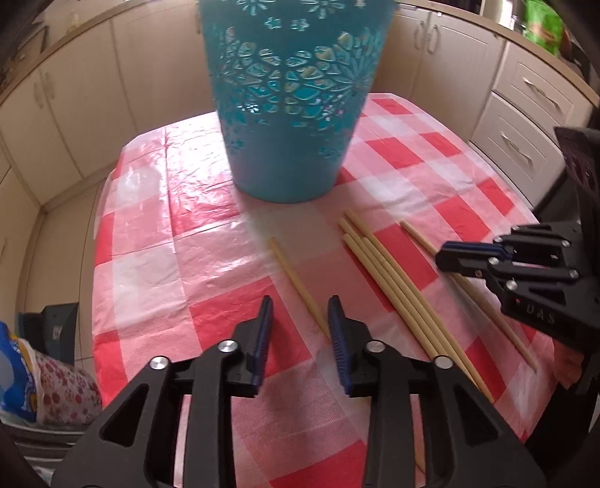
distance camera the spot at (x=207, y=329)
0.119 metres
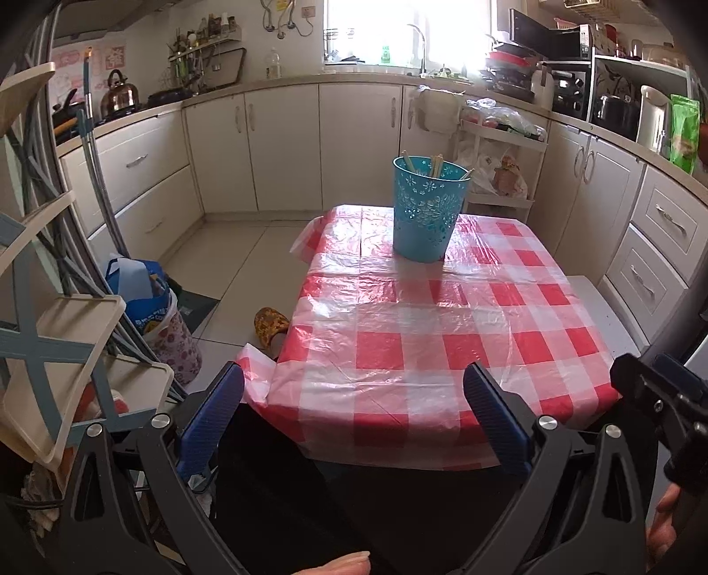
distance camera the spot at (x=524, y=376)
0.280 metres
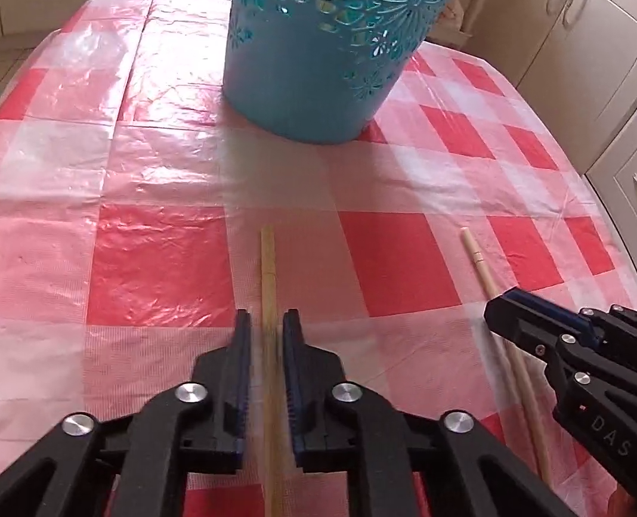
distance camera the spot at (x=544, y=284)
0.208 metres
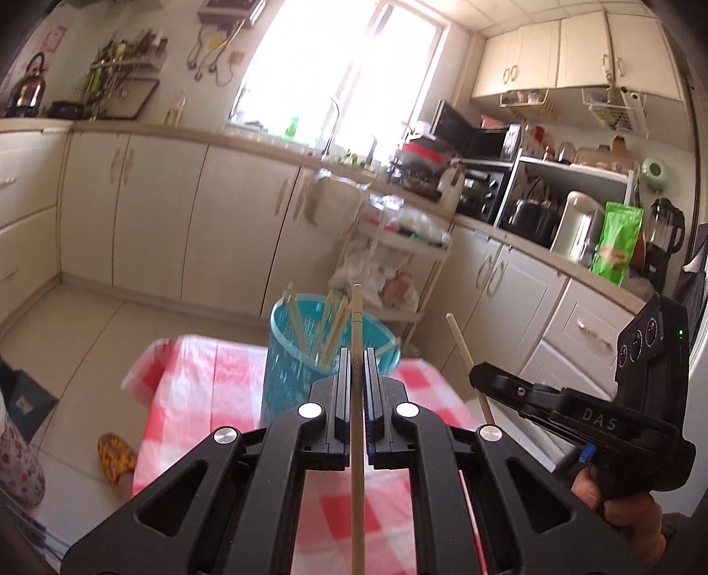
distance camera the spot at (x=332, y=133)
1.380 metres
